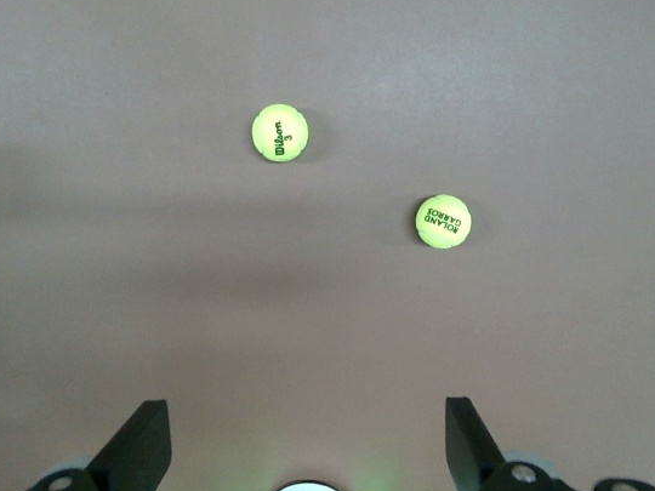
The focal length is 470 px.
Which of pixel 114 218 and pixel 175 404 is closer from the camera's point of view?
pixel 114 218

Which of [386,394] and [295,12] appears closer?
[295,12]

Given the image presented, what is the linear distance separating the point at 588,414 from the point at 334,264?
0.439 metres

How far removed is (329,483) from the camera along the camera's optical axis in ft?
2.390

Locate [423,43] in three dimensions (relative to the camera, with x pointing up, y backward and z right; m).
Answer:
(0.251, -0.572, 0.120)

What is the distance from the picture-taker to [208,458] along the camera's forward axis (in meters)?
0.727

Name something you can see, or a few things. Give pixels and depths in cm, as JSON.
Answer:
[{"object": "Wilson ball", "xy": [279, 132], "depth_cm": 54.8}]

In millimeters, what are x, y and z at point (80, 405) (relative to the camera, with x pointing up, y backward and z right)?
(-240, -714, -370)

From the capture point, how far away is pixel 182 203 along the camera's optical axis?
2.076 feet

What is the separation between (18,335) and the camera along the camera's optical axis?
69.0cm

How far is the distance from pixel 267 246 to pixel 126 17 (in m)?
0.337

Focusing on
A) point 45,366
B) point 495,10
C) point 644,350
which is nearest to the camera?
point 495,10

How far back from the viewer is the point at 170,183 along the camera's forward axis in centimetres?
62.7

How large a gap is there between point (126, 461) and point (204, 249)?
1.773 ft

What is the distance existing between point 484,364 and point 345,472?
10.67 inches

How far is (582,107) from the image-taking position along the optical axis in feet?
1.908

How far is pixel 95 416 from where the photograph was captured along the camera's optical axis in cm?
71.7

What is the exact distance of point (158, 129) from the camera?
2.003 feet
